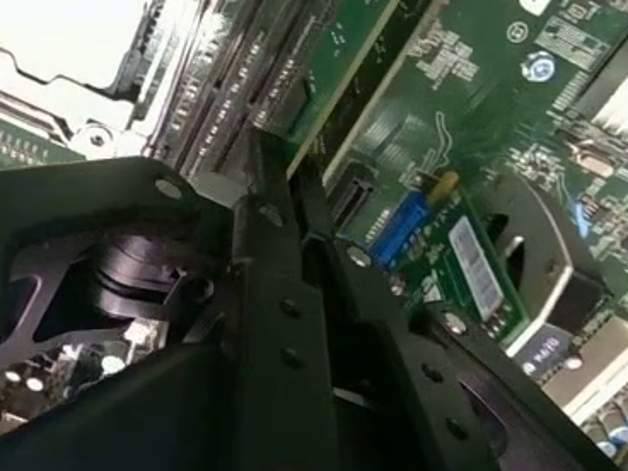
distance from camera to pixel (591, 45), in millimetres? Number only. 182
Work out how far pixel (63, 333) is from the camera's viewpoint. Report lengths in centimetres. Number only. 9.7
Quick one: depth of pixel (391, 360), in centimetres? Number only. 9.7
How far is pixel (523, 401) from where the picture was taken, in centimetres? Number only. 11.1
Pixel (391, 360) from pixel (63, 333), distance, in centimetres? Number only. 4.8
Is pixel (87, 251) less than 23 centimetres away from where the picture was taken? yes
